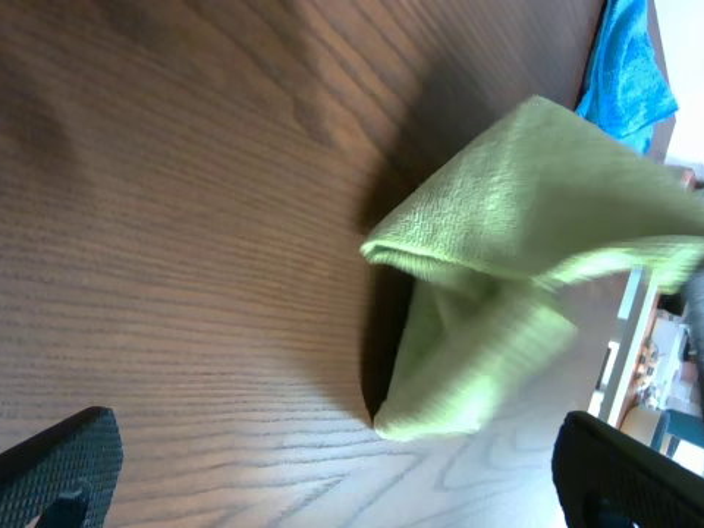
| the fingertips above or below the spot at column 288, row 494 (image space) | above |
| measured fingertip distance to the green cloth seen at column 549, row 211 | 0.178 metres |
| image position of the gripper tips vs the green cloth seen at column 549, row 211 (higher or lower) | lower |
